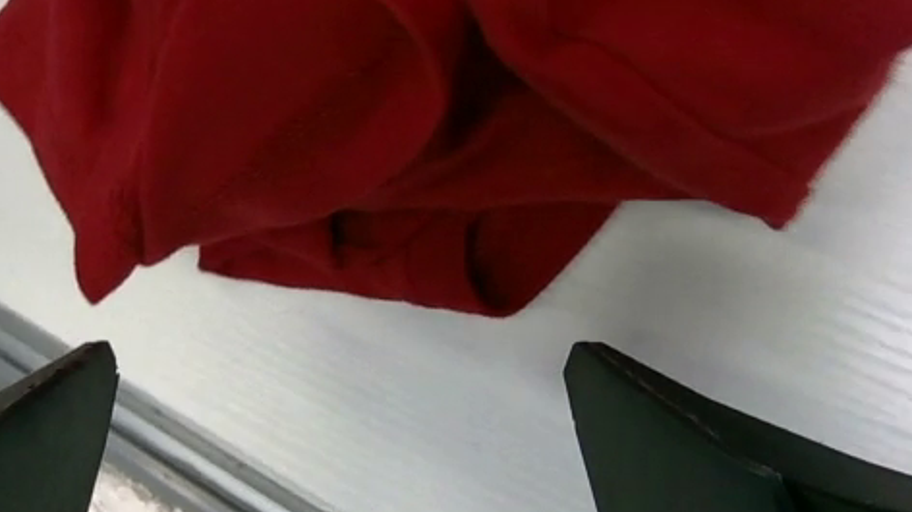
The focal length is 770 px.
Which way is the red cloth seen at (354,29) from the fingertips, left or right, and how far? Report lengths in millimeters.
4mm to the right
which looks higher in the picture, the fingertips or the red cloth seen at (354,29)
the red cloth seen at (354,29)
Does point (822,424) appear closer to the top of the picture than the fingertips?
no
